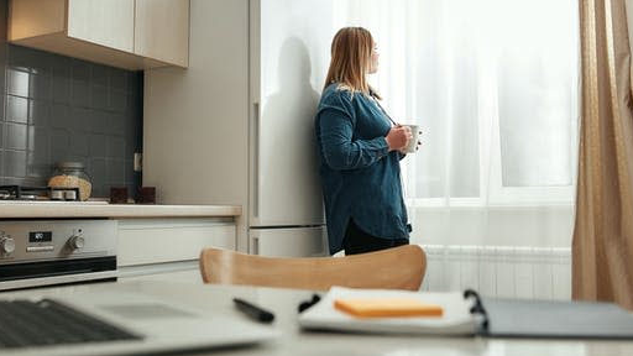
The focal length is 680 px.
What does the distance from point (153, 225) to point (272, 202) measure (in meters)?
0.55

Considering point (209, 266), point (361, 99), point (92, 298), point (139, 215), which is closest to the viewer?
point (92, 298)

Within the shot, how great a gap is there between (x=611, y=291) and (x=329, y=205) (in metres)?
1.14

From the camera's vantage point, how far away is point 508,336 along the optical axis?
597 millimetres

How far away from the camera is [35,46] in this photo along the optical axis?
267cm

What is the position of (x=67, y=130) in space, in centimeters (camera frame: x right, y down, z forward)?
(-99, -19, 280)

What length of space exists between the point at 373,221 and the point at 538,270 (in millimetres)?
737

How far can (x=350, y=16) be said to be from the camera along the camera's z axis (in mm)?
3366

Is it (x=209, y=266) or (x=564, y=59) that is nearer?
(x=209, y=266)

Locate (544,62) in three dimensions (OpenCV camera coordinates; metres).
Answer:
(0.97, -0.49, 2.83)

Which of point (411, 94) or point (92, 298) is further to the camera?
point (411, 94)

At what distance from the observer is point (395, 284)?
1.50 meters

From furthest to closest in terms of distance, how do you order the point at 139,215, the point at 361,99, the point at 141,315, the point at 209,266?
1. the point at 361,99
2. the point at 139,215
3. the point at 209,266
4. the point at 141,315

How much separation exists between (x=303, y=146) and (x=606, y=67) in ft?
4.12

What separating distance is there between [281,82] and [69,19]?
836 mm

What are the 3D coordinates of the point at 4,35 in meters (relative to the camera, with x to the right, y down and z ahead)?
(-1.15, -0.53, 2.61)

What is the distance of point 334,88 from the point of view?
2.70 metres

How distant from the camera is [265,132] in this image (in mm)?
2751

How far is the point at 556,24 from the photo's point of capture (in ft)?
9.26

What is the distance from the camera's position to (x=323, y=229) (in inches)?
119

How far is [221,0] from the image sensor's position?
9.36 feet

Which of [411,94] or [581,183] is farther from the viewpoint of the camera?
[411,94]

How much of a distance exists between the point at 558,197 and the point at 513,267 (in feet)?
1.15
